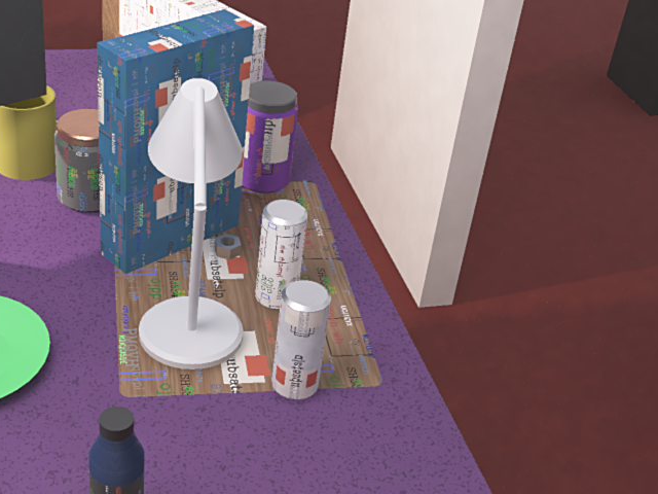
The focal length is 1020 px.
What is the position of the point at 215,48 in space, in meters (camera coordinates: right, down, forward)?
(-0.136, -0.236, 1.215)

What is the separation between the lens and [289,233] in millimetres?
1201

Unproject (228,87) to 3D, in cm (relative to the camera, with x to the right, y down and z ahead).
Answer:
(-12.4, -19.7, 126.4)

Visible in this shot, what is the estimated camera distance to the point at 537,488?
7.303 feet

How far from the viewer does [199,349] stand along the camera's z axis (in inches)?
45.95

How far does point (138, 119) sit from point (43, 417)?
354 mm

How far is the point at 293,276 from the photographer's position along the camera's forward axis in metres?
1.245

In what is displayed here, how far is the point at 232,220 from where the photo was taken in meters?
1.398

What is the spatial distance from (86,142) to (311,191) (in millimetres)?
345

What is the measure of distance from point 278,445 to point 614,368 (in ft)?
5.544

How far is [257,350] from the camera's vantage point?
1.205 metres

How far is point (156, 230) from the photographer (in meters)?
1.295

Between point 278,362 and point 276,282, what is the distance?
0.146 meters

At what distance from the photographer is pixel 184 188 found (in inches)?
50.98
